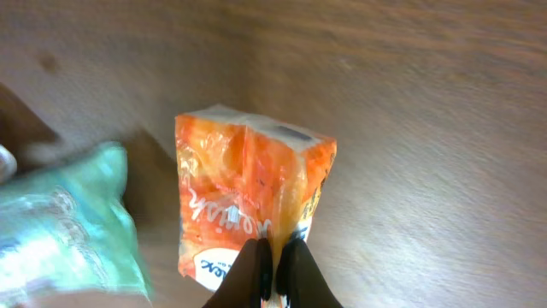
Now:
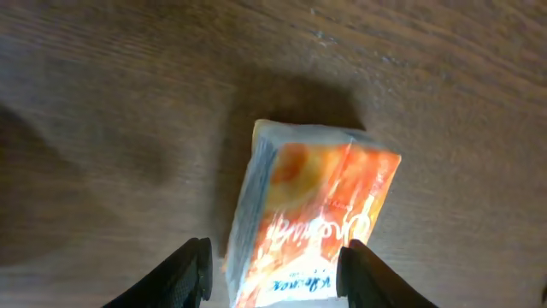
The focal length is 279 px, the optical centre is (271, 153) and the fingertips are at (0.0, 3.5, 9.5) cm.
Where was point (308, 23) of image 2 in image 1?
[332, 53]
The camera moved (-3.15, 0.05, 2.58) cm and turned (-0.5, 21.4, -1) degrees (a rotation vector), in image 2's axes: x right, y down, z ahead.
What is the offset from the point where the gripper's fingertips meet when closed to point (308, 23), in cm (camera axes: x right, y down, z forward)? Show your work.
In image 1: (332, 53)
Lens distortion: small
Without the rotation = (332, 53) rotated by (0.5, -21.4, 1) degrees = (228, 52)
Disparity in x = 228 - 308 = -80 px
Pixels from centre = 228 - 271 = -43 px
Depth = (focal length * move right - pixels from centre * move ahead) / disparity = (279 * (-3.15) - (-43) * 2.58) / (-80) = (-878.85 - (-110.94)) / (-80) = -767.91 / (-80) = 9.6 cm
Right of the camera = (x - centre x) * depth / focal length = (308 - 271) * 9.6 / 279 = 1.3 cm
Down from the camera = (y - centre y) * depth / focal length = (23 - 153) * 9.6 / 279 = -4.5 cm
From the fingertips = (right, down, depth) - fingertips = (1.3, -4.5, 9.6) - (0.0, 3.5, 9.5) = (1.3, -8.0, 0.1) cm
Between the fingers? no
